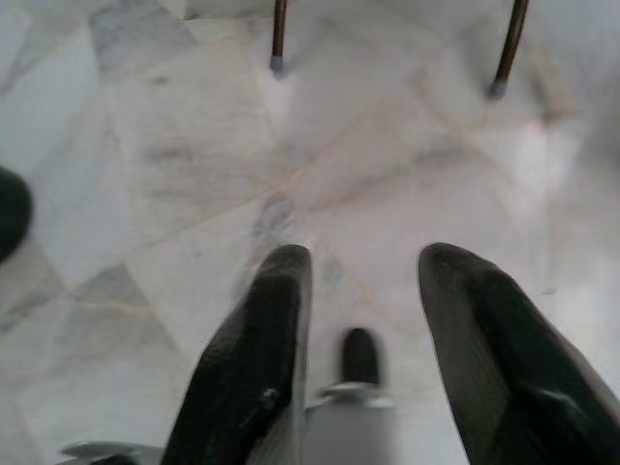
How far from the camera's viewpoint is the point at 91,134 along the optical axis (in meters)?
0.829

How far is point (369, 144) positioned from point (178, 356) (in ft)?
1.625

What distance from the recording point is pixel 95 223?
2.584 feet

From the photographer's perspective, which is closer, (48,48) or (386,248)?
(386,248)

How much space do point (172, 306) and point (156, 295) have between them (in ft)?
0.132

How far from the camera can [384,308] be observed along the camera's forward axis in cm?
62.2

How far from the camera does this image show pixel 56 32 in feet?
2.906

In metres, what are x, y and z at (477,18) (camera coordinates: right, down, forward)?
(0.313, -0.397, 0.730)

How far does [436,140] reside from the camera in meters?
0.670

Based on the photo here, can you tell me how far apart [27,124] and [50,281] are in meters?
0.358

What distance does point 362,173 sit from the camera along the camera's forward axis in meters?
0.681

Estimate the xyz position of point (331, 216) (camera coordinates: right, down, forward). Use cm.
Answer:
(3.7, -2.3, 67.4)

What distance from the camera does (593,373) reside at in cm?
6.0

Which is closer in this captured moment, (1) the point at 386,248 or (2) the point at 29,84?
(1) the point at 386,248

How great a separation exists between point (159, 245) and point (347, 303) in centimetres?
36.7

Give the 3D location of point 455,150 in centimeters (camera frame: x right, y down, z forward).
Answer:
(24.6, -13.4, 66.0)

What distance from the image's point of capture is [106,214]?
786 millimetres

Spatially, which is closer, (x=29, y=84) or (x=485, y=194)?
(x=485, y=194)

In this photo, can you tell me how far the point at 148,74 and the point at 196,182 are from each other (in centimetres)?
28.4

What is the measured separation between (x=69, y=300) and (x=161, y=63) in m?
0.522

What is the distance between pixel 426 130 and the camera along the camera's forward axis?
0.679m
